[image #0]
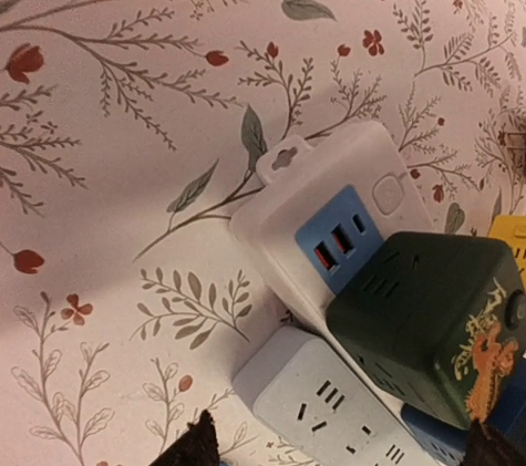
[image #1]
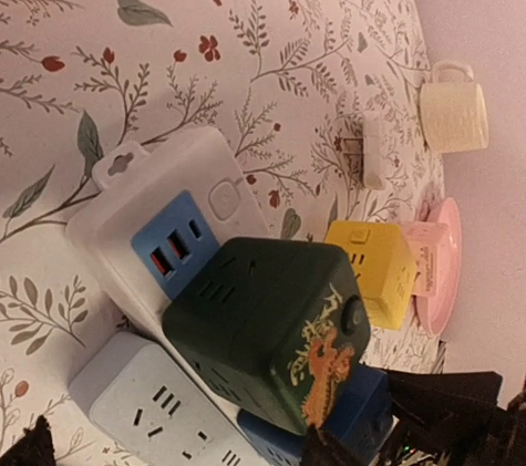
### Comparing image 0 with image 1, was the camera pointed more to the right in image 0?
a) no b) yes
a

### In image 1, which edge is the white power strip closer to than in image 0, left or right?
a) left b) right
a

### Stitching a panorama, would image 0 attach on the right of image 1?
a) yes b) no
b

